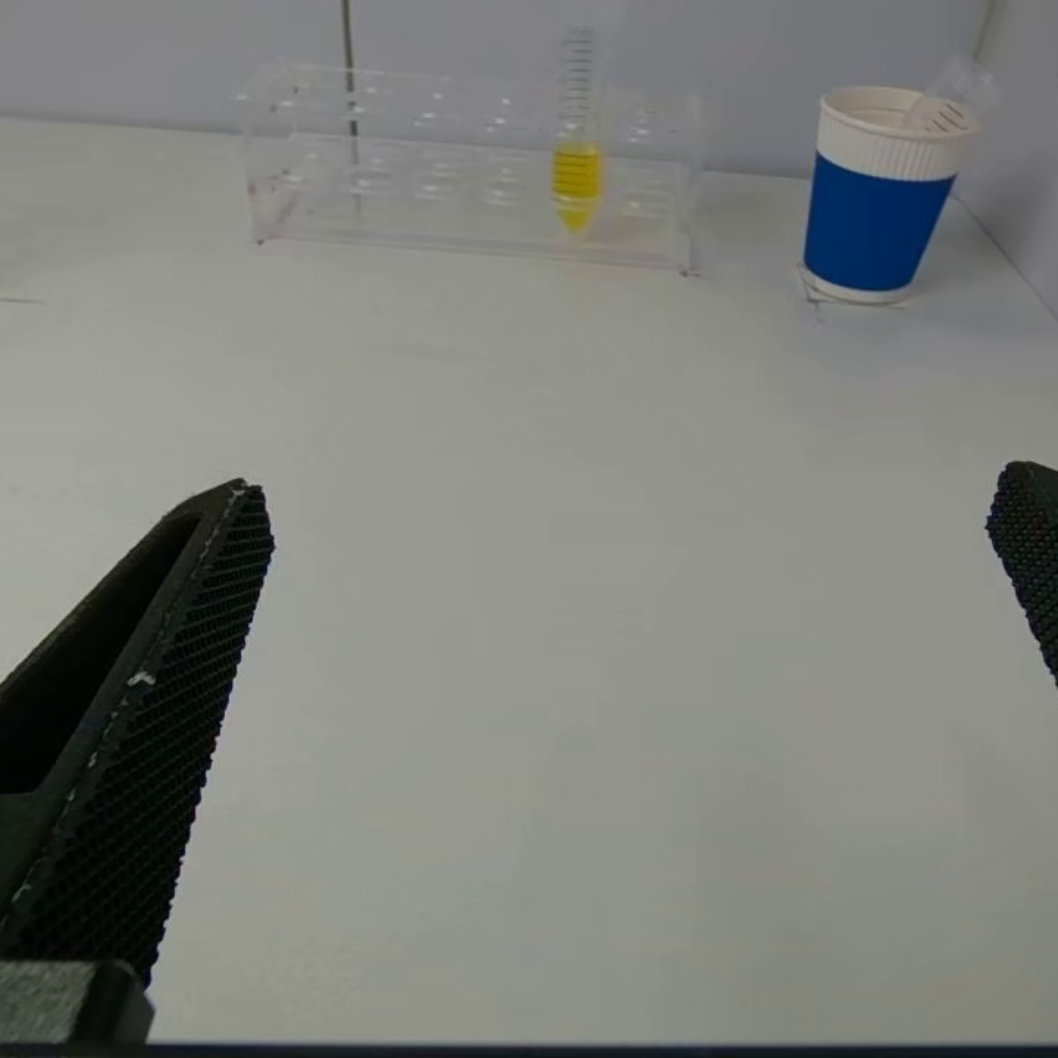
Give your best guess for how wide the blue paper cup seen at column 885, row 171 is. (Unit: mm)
63

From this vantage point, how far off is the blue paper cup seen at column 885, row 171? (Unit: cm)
45.1

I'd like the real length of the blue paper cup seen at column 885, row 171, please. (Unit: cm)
11.1

